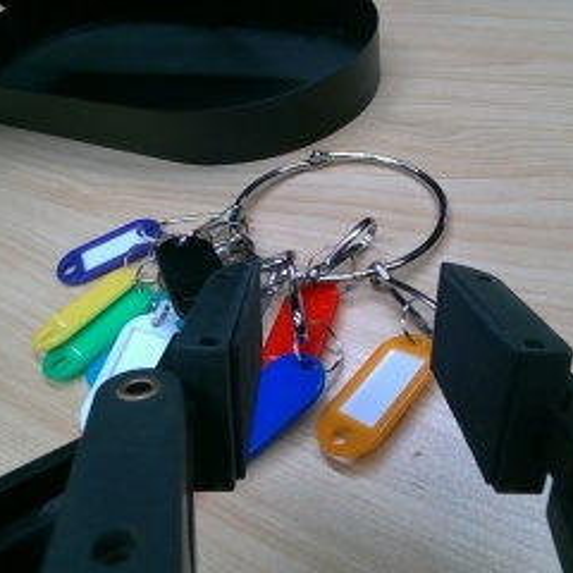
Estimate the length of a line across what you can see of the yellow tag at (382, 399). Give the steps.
Physical size ≈ 2.0 cm
Edge pixels: (356, 376), (403, 417)
Size in pixels = sqrt((403 - 356)^2 + (417 - 376)^2) = 62 px
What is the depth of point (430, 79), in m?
0.280
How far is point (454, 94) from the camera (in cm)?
26.7
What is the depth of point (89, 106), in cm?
26.1
